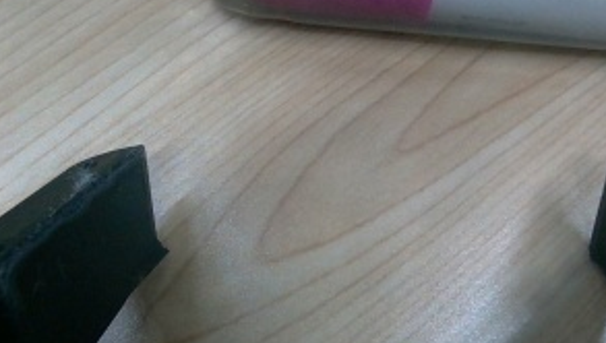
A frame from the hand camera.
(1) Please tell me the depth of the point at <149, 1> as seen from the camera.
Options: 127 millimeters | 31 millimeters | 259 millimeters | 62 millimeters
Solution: 127 millimeters
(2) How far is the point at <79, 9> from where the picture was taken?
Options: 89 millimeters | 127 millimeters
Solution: 127 millimeters
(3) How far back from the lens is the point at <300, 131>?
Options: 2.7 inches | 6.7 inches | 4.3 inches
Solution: 4.3 inches
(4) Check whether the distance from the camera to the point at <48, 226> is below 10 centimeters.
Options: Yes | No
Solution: Yes
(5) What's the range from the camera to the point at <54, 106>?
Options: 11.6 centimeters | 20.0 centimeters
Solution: 11.6 centimeters
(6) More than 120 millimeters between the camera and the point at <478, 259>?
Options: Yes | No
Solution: No
